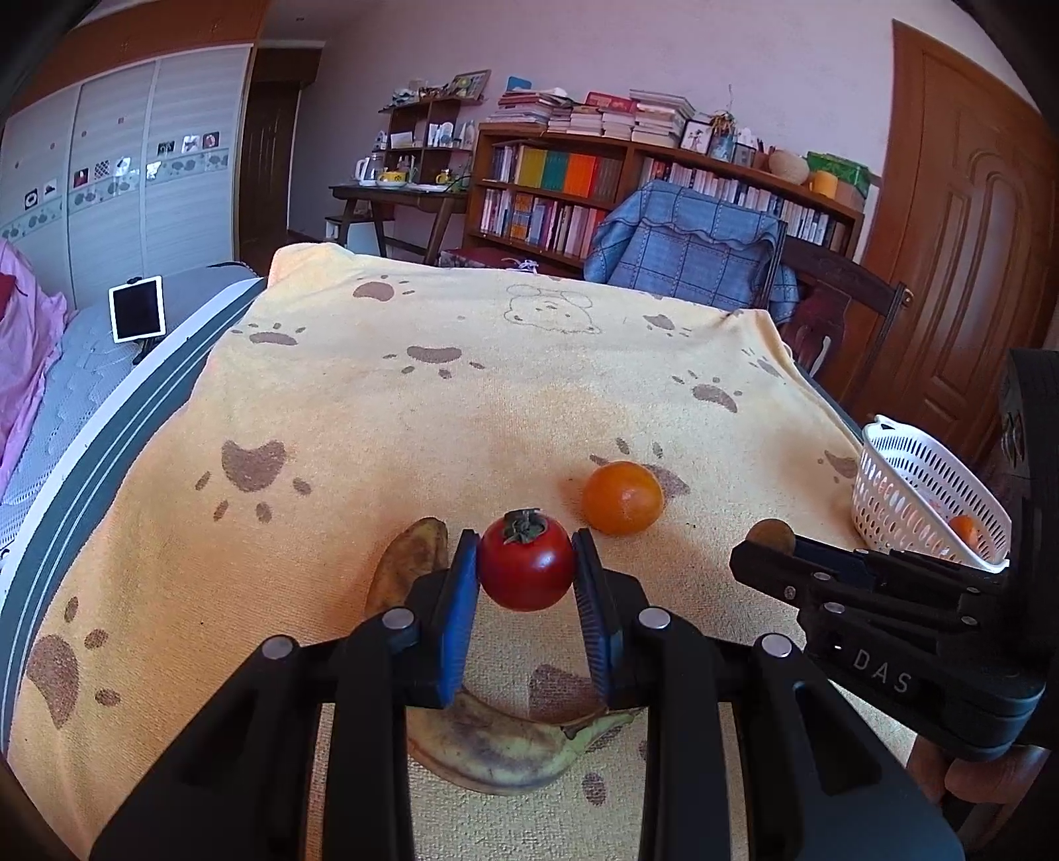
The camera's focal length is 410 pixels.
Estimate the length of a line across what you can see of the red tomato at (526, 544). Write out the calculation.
Physical span ≈ 3.0 cm
Opposite edges: (526, 508), (526, 612)
Span in pixels = 612 - 508 = 104 px
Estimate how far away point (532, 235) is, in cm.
164.4
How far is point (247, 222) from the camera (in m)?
3.514
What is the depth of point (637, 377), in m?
0.337
